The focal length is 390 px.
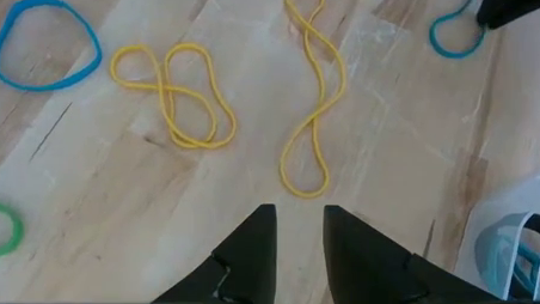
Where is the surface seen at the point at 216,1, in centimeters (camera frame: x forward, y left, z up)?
(24.5, 3.3, 9.4)

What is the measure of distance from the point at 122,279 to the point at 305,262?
0.09 metres

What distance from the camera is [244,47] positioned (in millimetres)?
237

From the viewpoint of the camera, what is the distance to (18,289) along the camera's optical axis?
180 millimetres

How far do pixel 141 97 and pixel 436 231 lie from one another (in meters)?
0.18

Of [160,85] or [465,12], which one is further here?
[465,12]

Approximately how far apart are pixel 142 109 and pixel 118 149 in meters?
0.03

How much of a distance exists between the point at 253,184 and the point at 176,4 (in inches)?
4.82

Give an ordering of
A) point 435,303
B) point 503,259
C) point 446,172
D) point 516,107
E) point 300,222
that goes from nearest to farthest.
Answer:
point 435,303 < point 503,259 < point 300,222 < point 446,172 < point 516,107

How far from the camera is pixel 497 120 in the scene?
9.58 inches

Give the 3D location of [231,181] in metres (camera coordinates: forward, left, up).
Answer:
(0.209, 0.021, -0.016)

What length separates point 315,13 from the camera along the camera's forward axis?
0.25m

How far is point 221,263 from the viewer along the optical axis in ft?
0.23

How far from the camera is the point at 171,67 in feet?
0.74

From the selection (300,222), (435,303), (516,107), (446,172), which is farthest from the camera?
(516,107)

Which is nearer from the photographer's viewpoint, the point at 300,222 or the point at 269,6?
the point at 300,222

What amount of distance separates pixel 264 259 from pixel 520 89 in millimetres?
253

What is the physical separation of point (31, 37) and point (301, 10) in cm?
16.1

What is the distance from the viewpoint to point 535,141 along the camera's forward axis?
0.24 m

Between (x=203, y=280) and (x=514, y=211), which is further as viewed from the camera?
(x=514, y=211)

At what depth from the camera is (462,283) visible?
6.6 centimetres

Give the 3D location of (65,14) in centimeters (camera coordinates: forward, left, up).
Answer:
(22.8, 12.0, 8.0)

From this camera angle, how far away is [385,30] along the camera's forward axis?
25.4 centimetres
